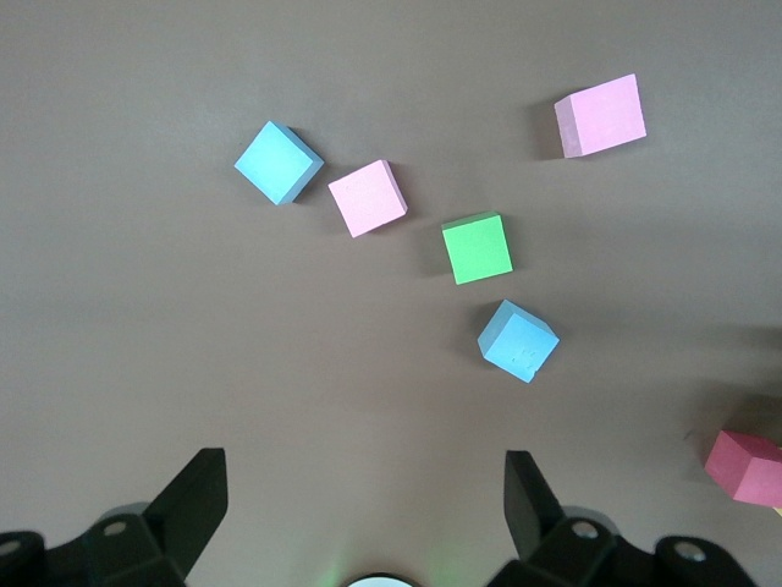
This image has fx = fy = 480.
- What is the up/down distance the TCP must travel in the tool frame to align with the green block at column 477, row 245 (mm)?
- 89 mm up.
- From fingertips to the pink block at column 601, row 116, what's the distance (mm)?
- 430 mm.
- How far must I push the gripper forward so the fingertips line up with the green block at column 477, row 245 (mm)?
- 336 mm.
- The green block at column 477, row 245 on the left side of the tool?
- No.
